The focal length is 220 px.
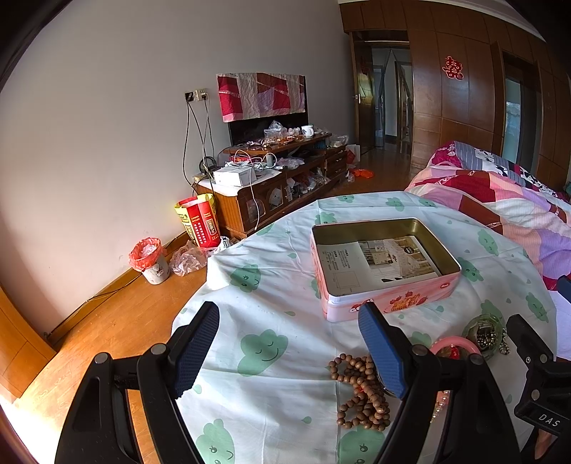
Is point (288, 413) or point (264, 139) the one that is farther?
point (264, 139)

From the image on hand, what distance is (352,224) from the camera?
13.58 inches

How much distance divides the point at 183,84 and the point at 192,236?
105.5cm

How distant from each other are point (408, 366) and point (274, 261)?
0.931ft

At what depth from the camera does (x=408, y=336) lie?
0.217 m

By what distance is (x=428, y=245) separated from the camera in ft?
1.040

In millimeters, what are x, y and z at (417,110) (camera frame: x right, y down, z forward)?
(1770, -1841, 2181)

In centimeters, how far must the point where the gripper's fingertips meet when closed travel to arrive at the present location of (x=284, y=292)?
16.1

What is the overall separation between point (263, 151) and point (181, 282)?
3.131 ft

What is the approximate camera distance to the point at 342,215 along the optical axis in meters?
0.436

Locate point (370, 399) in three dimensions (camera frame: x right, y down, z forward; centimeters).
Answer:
(7.3, 13.7, 15.0)

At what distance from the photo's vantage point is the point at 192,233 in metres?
1.332

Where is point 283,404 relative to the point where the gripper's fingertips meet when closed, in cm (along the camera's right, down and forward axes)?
(-0.4, 11.1, 3.3)

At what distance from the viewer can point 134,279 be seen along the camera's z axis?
1.229m

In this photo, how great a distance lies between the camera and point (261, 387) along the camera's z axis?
0.583 feet

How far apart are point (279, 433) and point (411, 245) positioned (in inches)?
13.75

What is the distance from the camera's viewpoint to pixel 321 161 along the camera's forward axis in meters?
1.763

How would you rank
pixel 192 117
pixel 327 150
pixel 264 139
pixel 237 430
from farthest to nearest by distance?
pixel 327 150, pixel 264 139, pixel 192 117, pixel 237 430

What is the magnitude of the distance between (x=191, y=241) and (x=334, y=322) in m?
1.337

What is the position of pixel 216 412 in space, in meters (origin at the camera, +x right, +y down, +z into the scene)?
(-0.069, 0.161, 0.159)

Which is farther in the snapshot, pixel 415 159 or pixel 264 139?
pixel 415 159

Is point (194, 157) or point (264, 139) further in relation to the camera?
point (264, 139)

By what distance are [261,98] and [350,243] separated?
1503 millimetres

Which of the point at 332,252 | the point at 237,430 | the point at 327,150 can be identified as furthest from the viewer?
the point at 327,150

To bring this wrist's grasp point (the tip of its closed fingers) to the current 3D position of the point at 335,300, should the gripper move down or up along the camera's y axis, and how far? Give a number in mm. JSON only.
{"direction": "down", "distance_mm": 24}

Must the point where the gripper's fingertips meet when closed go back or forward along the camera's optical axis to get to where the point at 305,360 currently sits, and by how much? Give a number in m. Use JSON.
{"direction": "forward", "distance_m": 0.075}

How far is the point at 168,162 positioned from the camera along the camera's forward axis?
3.932 feet
